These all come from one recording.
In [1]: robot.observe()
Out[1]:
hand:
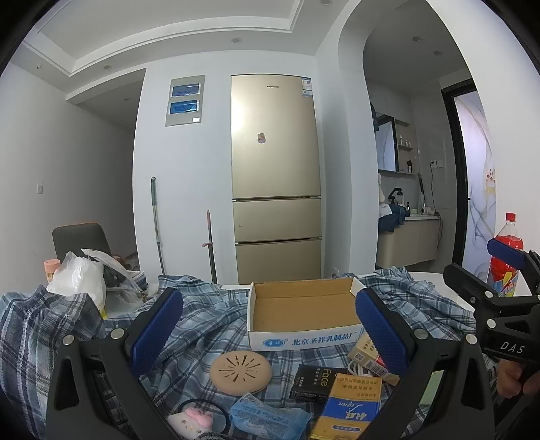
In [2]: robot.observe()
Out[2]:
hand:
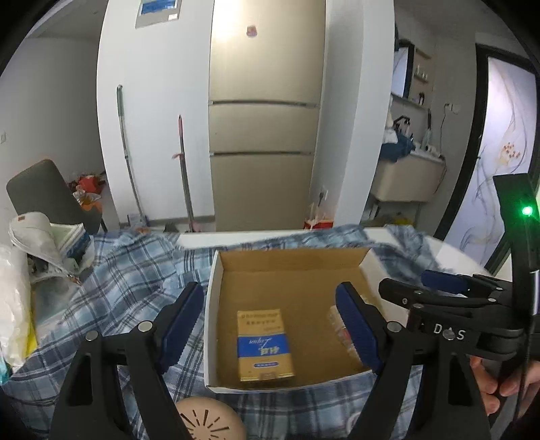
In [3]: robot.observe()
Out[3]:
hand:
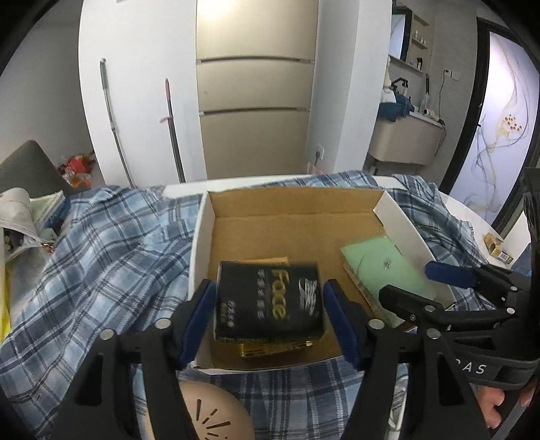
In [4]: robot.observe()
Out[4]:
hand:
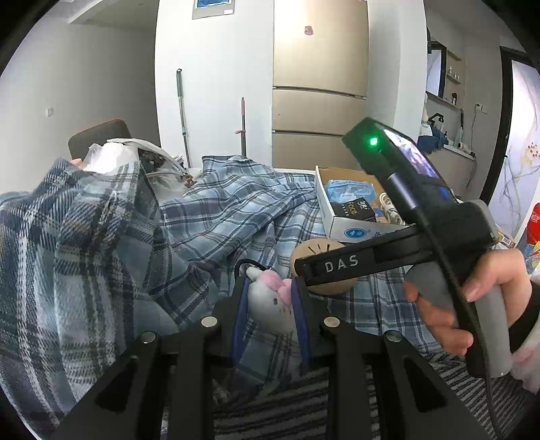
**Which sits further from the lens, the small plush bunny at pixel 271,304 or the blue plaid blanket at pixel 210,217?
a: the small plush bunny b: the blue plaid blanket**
b

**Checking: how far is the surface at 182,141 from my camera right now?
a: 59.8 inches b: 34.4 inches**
a

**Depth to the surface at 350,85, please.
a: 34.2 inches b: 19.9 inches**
a

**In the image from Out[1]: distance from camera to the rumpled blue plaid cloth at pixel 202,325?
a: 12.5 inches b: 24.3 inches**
a

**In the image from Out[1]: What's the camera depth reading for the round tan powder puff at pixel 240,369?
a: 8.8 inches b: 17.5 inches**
a

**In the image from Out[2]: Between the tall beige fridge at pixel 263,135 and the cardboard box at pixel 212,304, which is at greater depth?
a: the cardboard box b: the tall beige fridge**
b

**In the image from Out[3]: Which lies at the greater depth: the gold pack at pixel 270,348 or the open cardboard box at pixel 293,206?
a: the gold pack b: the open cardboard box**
b

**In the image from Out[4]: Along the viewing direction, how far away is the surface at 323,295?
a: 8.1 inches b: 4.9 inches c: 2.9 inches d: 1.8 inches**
a

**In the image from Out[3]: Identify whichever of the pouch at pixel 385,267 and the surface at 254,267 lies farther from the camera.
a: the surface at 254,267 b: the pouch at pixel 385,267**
b

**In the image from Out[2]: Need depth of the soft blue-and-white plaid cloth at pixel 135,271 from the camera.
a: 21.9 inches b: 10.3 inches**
b

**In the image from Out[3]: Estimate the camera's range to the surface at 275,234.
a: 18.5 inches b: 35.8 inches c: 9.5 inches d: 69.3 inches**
c

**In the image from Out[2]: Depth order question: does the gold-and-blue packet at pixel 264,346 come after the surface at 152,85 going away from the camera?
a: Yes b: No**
b

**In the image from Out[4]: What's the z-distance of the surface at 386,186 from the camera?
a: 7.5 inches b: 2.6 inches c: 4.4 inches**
c

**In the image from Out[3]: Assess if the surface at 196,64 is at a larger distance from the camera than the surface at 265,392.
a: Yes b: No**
a

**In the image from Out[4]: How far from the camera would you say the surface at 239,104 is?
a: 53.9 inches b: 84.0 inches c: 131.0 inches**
a

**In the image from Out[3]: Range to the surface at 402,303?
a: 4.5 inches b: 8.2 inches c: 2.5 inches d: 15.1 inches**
a

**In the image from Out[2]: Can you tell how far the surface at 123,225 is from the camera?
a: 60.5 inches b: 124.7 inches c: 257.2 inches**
a

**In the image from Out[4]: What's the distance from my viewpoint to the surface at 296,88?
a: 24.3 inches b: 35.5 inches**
b

